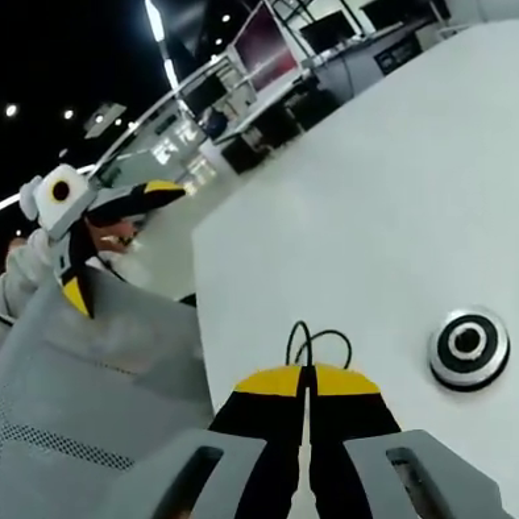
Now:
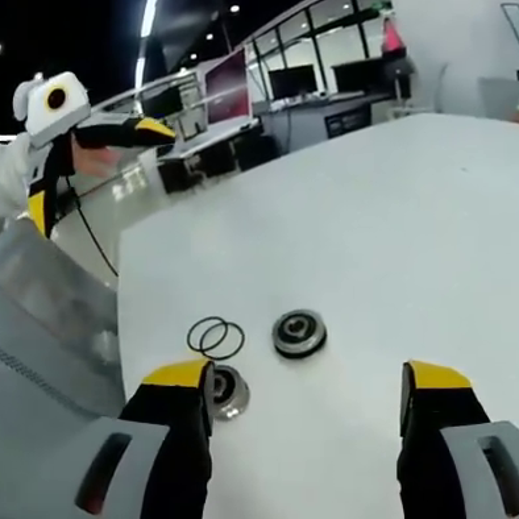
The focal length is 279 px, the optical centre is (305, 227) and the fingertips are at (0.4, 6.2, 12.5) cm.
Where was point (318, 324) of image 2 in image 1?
[498, 332]
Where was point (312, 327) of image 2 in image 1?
[492, 339]
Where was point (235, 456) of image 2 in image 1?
out of view
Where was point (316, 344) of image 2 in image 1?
[501, 368]
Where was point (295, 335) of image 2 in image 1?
[468, 356]
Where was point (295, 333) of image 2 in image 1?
[468, 354]
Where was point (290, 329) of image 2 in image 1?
[458, 348]
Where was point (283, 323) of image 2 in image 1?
[446, 338]
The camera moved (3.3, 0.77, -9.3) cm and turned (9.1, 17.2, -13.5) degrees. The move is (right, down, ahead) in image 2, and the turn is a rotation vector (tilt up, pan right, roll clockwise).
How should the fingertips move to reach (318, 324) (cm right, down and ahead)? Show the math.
Same point in image 1: (498, 332)
Lens distortion: too large to triangulate
Depth by eye ≈ 20.4 cm
Right of the camera ≈ 1.0 cm
Down from the camera ≈ 7.4 cm
From the fingertips = (right, down, depth) - fingertips = (1.0, 7.4, 20.4) - (0.4, 6.2, 12.5) = (0.6, 1.2, 7.9) cm
Between the fingers? no
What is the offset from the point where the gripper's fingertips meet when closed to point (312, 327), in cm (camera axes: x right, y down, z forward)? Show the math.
Same point in image 1: (492, 339)
Lens distortion: too large to triangulate
Depth by eye ≈ 20.2 cm
Right of the camera ≈ 0.6 cm
Down from the camera ≈ 7.6 cm
From the fingertips = (right, down, depth) - fingertips = (0.6, 7.6, 20.2) - (0.4, 6.2, 12.5) = (0.2, 1.4, 7.7) cm
Between the fingers? no
